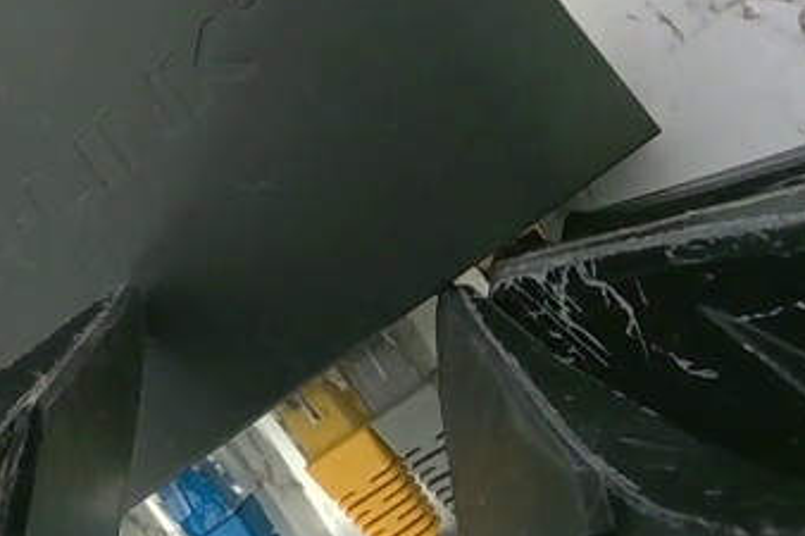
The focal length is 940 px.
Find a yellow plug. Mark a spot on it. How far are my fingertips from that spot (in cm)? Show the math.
Where the fingertips would meet: pixel (286, 301), depth ≈ 14.9 cm
Yellow plug: pixel (348, 460), depth ≈ 15.7 cm
Ahead = object depth - fingertip depth = 15.7 - 14.9 = 0.8 cm
Right of the fingertips ≈ 1.0 cm
Down from the fingertips ≈ 2.8 cm
Distance = √(ahead² + right² + down²) = √(0.8² + 1.0² + 2.8²) = 3.1 cm
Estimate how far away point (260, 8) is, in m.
0.142
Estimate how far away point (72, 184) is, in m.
0.154
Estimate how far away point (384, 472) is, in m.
0.157
